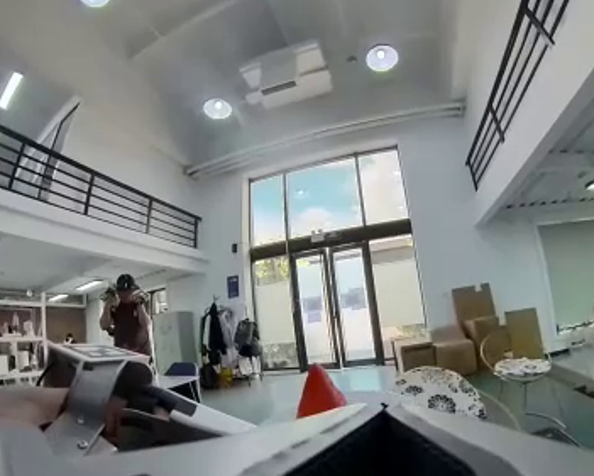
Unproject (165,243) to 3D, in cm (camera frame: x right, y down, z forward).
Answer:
(-251.2, 4.5, 500.1)

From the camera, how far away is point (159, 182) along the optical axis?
17.872 feet

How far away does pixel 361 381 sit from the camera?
338.5 centimetres

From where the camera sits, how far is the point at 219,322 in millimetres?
4647

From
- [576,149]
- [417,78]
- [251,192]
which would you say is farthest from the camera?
[251,192]

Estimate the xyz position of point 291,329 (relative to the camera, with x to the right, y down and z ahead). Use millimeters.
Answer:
(-157, 1785, 4983)

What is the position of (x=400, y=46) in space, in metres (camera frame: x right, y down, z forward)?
(1.525, -3.455, 3.848)

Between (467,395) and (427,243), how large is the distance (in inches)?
150.84

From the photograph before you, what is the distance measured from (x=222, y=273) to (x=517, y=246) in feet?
18.908

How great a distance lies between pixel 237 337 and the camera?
4536 millimetres

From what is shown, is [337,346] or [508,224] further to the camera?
[337,346]

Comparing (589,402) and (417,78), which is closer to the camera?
(589,402)

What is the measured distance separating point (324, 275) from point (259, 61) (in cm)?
392.0

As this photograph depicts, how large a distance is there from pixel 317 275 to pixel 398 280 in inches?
62.76

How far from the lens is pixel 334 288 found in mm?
4850

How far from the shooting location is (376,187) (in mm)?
4950

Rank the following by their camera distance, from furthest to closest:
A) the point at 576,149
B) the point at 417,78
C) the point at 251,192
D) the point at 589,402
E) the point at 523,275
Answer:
the point at 251,192, the point at 417,78, the point at 523,275, the point at 576,149, the point at 589,402

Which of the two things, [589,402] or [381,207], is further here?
[381,207]

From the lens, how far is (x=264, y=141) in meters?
5.444

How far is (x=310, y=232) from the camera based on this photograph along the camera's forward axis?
5.266 m

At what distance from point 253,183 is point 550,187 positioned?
587.5 cm

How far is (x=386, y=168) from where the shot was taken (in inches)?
195.36

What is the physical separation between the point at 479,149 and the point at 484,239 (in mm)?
1546
